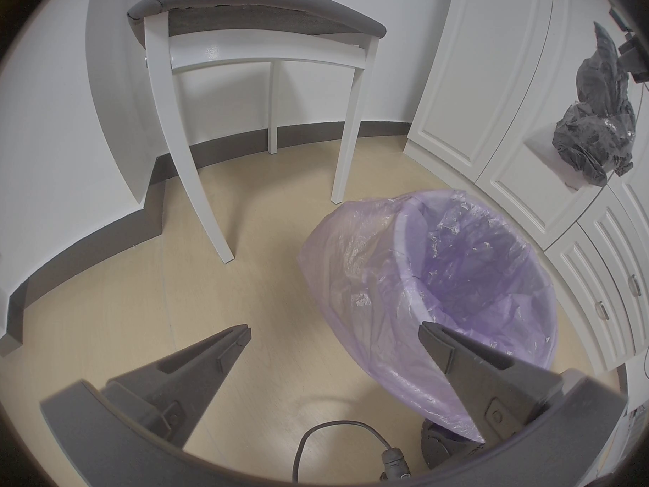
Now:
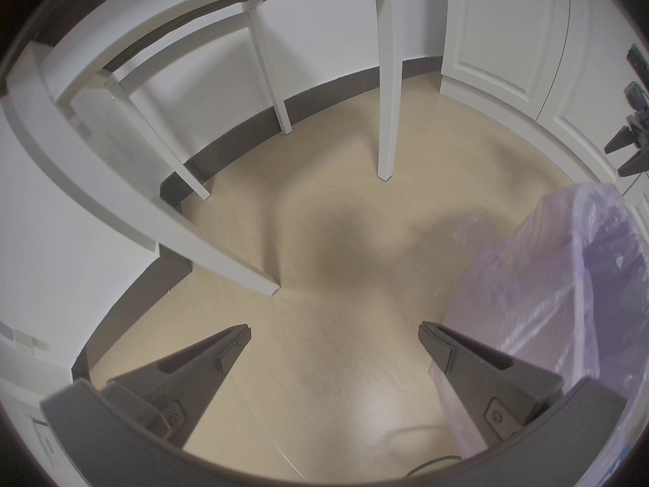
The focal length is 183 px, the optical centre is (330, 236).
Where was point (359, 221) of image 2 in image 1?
[308, 226]
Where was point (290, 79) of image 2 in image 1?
[287, 112]
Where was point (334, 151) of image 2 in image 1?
[304, 176]
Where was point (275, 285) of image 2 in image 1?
[231, 256]
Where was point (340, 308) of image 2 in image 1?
[277, 282]
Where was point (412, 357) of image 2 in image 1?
[328, 331]
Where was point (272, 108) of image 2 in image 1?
[267, 130]
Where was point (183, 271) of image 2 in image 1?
[154, 231]
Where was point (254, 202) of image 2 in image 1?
[230, 196]
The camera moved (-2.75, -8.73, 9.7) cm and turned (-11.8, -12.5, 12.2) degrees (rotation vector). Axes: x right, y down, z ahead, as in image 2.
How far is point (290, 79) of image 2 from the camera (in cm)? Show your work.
In image 1: (287, 112)
Lens distortion: too large to triangulate
Depth by eye ~ 44.8 cm
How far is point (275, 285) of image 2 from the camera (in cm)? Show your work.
In image 1: (231, 256)
Lens distortion: too large to triangulate
Depth by eye ~ 29.7 cm
